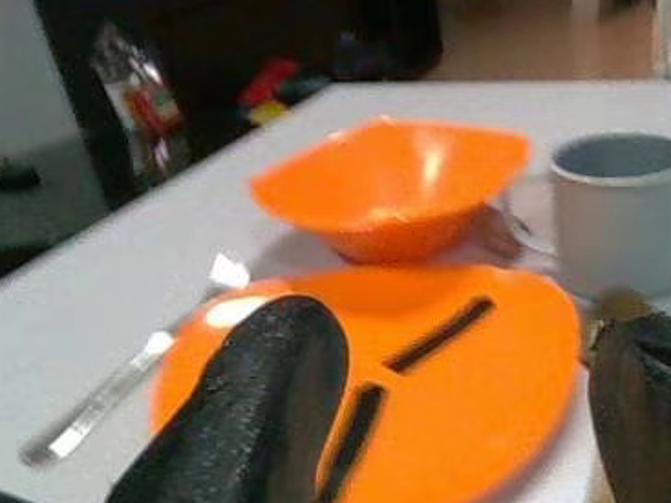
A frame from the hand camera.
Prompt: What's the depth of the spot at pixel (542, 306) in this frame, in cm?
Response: 42.9

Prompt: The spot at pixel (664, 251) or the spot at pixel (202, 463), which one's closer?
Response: spot at pixel (202, 463)

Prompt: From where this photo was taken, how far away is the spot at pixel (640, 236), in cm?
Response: 41.4

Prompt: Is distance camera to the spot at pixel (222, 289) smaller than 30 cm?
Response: no

